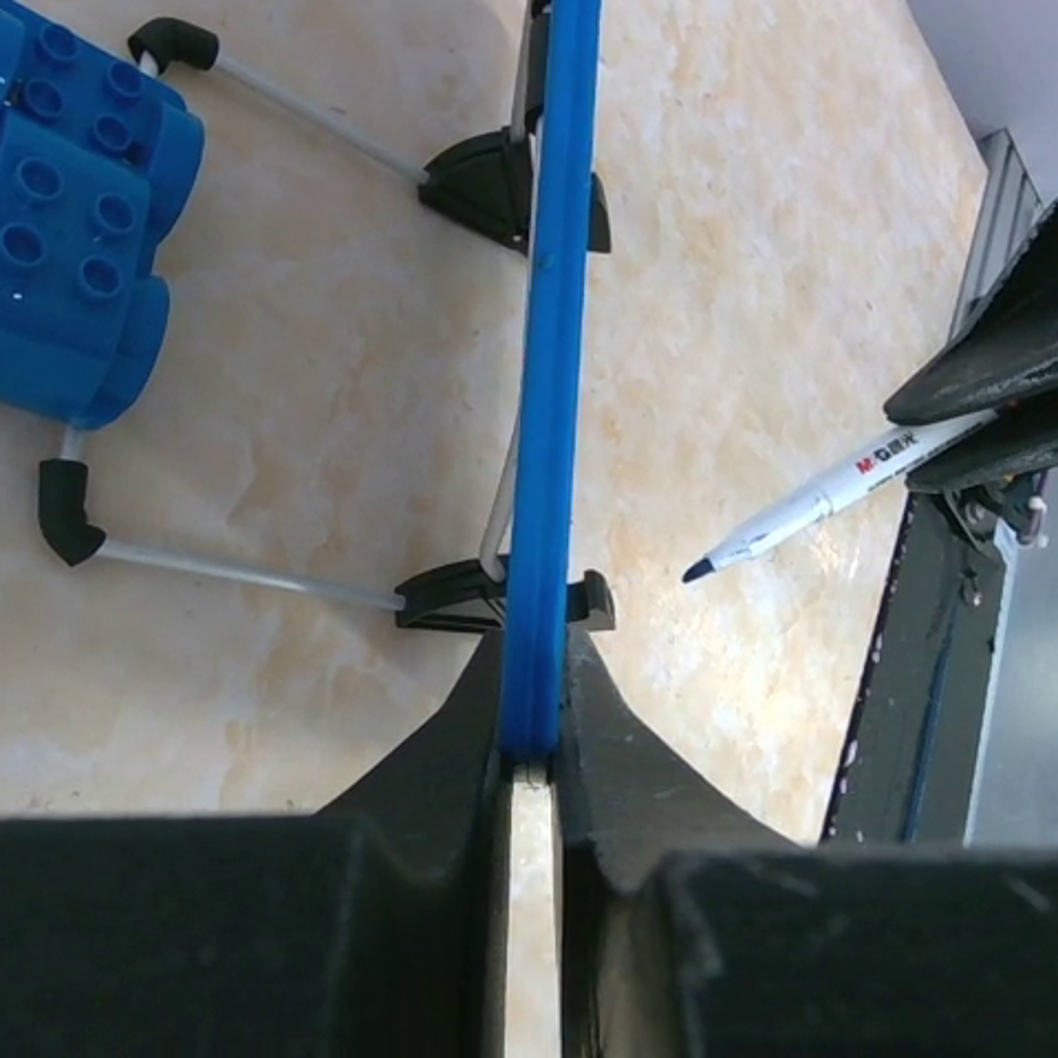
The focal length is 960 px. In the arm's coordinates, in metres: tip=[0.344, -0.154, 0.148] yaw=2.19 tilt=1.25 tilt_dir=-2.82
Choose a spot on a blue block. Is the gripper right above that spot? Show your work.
Blue block: at (16, 292)
Going straight down, the gripper lands at: (199, 707)
Gap right in the picture ≈ -0.063 m
Gap up in the picture ≈ 0.080 m
Picture right, in the arm's axes = (cos(yaw), sin(yaw)) = (cos(2.19), sin(2.19)) = (-0.580, 0.814)
Picture up, in the arm's axes = (-sin(yaw), cos(yaw)) = (-0.814, -0.580)
Move = gap right × picture right + gap up × picture up = -0.063 × (-0.580, 0.814) + 0.080 × (-0.814, -0.580) = (-0.029, -0.098) m
New position = tip + move = (0.344, -0.154) + (-0.029, -0.098) = (0.315, -0.252) m
Distance to move = √((-0.029)² + (-0.098)²) = 0.102 m
Lined up (within 0.02 m)? 0.102 ≥ 0.02, so no
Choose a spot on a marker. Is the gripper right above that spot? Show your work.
Marker: at (907, 446)
Going straight down, the gripper lands at: (199, 707)
Gap right in the picture ≈ 0.094 m
Gap up in the picture ≈ 0.052 m
Picture right, in the arm's axes = (cos(yaw), sin(yaw)) = (cos(2.19), sin(2.19)) = (-0.580, 0.814)
Picture up, in the arm's axes = (-sin(yaw), cos(yaw)) = (-0.814, -0.580)
Move = gap right × picture right + gap up × picture up = 0.094 × (-0.580, 0.814) + 0.052 × (-0.814, -0.580) = (-0.097, 0.046) m
New position = tip + move = (0.344, -0.154) + (-0.097, 0.046) = (0.247, -0.108) m
Distance to move = √((-0.097)² + 0.046²) = 0.107 m
Lined up (within 0.02 m)? 0.107 ≥ 0.02, so no
